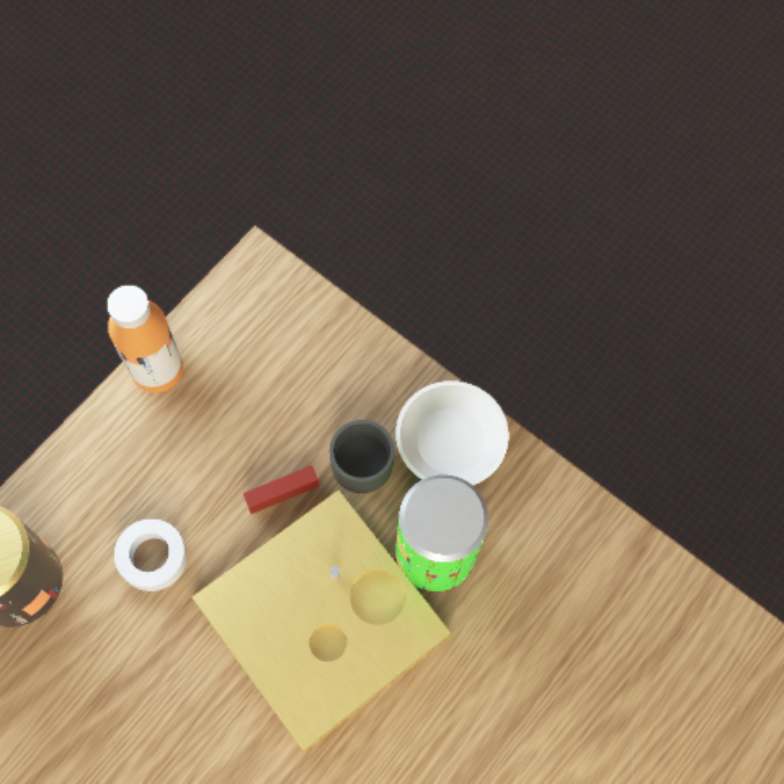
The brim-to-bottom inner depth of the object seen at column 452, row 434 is 1.9 centimetres.
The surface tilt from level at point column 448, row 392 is 51°.
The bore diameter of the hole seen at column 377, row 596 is 4.4 centimetres.
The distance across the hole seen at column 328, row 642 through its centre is 2.9 centimetres.
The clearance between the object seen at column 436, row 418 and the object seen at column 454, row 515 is 1.6 centimetres.
